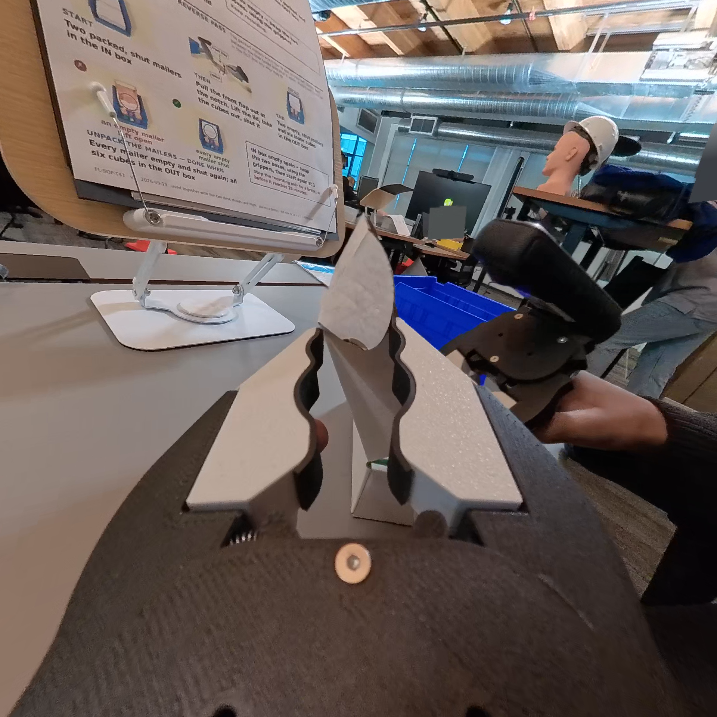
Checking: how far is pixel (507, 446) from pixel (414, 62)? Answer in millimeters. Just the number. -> 6523
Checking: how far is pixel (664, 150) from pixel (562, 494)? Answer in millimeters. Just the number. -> 6945
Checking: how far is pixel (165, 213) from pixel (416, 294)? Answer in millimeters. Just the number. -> 354
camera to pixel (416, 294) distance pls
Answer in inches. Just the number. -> 19.5
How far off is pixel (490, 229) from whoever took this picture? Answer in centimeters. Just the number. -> 17.5
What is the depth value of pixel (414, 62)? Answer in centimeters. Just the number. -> 464.3
